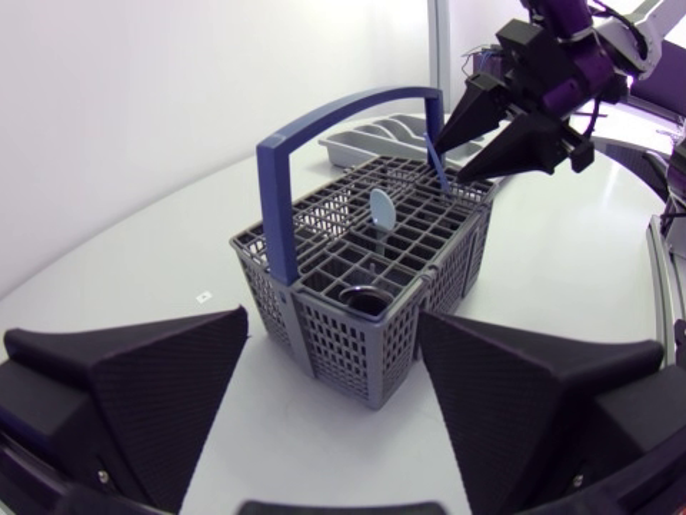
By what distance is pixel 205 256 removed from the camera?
0.445 m

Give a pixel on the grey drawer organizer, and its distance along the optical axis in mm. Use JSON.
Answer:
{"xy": [378, 139], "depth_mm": 631}

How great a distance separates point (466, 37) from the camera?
4.543 ft

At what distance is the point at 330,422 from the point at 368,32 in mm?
1140

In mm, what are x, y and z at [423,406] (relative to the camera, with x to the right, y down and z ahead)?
(67, 126, 247)

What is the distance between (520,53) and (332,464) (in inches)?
13.69

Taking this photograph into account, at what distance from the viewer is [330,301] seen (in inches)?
7.72

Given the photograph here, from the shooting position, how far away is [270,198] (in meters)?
0.176

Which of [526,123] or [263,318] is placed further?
[263,318]

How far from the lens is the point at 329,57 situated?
2.794 ft

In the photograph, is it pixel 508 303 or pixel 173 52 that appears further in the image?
pixel 173 52

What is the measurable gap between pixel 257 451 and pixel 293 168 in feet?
1.891

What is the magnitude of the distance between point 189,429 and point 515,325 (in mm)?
320

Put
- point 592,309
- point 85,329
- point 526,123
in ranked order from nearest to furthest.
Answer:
point 526,123 < point 592,309 < point 85,329

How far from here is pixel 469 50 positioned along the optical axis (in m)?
1.413

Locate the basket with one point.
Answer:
[370,272]

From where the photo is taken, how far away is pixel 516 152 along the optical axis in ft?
0.695

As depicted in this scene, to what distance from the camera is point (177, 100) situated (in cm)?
58.0

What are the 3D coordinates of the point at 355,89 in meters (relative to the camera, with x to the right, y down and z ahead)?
(0.042, -0.563, 0.985)
